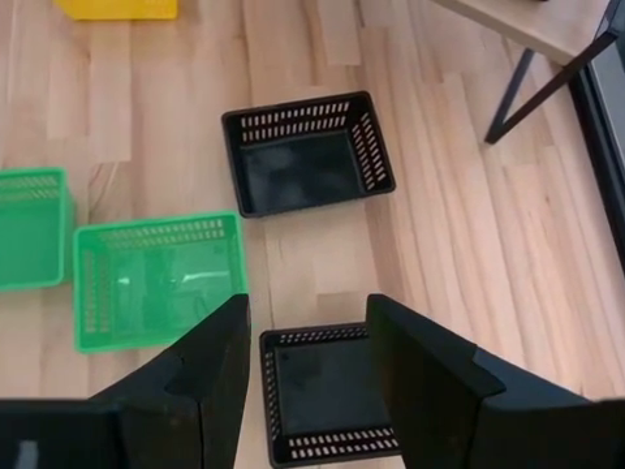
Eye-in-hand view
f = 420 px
1. Which one is closer to the lens, pixel x=99, y=233 or pixel x=289, y=115, in this image?
Pixel x=99, y=233 sits closer.
2. the depth at pixel x=83, y=141?
Around 442 mm.
3. Distance from camera to pixel x=440, y=179 minus distance to pixel x=210, y=335: what is it?
My estimate is 413 mm.
